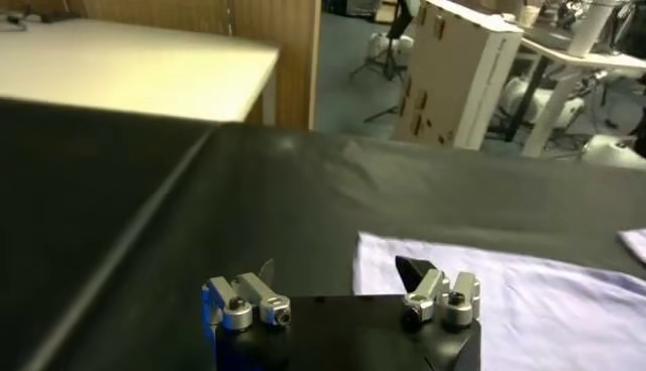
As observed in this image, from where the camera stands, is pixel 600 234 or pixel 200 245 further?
pixel 600 234

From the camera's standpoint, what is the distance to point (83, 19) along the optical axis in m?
1.065

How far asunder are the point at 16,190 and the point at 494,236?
57.0 cm

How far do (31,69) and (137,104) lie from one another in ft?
0.987

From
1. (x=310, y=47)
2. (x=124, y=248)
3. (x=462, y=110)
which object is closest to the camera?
(x=124, y=248)

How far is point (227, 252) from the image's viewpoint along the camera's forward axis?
0.342 meters

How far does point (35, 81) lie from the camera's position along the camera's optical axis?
646 millimetres

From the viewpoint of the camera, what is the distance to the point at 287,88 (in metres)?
1.075

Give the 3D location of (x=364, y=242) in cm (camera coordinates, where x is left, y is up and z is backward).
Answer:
(-4.6, -6.2, -36.5)

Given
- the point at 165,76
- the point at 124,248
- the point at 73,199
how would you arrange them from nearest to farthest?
1. the point at 124,248
2. the point at 73,199
3. the point at 165,76

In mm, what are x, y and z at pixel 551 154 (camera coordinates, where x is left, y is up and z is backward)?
(-1589, 219, -2286)

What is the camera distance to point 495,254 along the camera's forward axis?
1.219 ft

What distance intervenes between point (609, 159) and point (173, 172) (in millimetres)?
2220

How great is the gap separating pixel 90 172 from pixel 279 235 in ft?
0.880

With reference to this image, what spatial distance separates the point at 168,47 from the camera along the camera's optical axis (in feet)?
2.959

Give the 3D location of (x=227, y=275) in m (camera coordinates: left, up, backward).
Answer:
(0.092, -0.086, -0.319)

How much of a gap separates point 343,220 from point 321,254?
6.1 centimetres

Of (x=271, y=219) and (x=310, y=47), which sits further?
(x=310, y=47)

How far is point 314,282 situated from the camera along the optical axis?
0.322 m

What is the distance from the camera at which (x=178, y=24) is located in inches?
47.52

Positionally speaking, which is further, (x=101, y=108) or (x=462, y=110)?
(x=462, y=110)

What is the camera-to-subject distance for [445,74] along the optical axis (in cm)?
129.9

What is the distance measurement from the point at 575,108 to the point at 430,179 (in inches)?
108.09
